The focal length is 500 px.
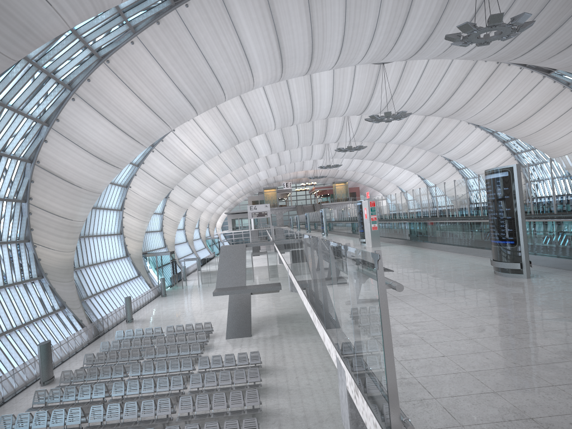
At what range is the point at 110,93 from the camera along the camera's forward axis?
2667cm

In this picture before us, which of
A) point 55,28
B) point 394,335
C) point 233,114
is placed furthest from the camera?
point 233,114

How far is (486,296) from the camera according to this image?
6.82 metres

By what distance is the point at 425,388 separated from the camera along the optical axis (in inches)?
140

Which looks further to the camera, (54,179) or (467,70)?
(467,70)

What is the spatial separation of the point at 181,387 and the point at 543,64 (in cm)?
3389

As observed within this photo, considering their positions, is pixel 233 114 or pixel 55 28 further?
pixel 233 114

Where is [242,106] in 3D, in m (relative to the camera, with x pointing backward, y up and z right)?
(-44.72, 9.76, -3.91)

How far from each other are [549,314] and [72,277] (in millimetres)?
31695

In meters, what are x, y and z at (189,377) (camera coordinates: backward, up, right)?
(-21.04, -6.94, -4.12)

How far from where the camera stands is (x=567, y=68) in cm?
3632

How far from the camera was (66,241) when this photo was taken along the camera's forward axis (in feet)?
101

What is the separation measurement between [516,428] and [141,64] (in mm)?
26612

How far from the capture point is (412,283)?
867cm

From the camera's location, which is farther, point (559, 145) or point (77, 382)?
point (559, 145)

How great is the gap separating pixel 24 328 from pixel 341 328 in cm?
2530

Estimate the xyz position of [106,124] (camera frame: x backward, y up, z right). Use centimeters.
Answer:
(-2799, 507, -1015)

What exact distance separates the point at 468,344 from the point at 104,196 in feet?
132

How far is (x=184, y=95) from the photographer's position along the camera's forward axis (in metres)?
29.5

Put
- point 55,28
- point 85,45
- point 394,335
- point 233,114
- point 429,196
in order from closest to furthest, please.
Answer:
point 394,335 < point 55,28 < point 429,196 < point 85,45 < point 233,114

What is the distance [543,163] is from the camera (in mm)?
11917

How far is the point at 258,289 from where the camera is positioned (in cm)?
2591

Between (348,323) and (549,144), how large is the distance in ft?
181
